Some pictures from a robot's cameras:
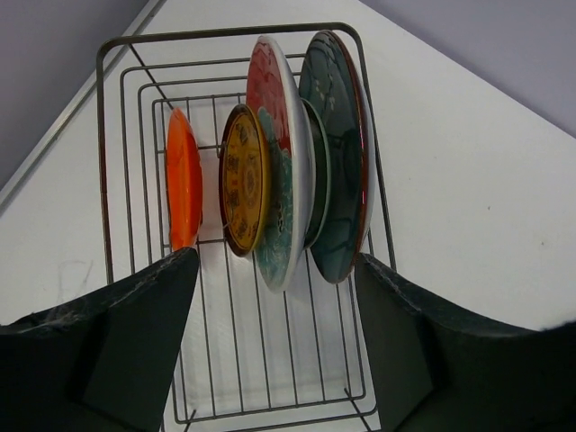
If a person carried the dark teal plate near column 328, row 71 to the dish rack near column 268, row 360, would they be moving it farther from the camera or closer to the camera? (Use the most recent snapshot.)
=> Farther
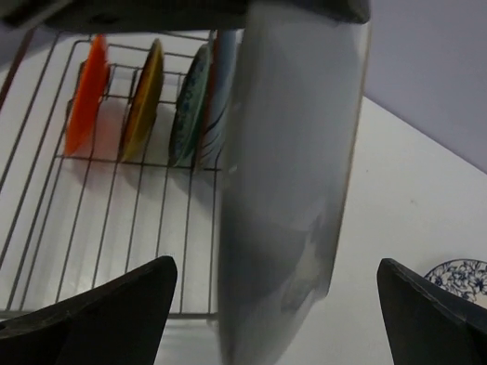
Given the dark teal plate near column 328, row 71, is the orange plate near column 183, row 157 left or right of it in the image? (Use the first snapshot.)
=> Left
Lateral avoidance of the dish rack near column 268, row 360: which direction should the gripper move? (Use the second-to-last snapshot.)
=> Right
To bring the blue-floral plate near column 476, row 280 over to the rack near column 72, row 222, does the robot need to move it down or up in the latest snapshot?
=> Up
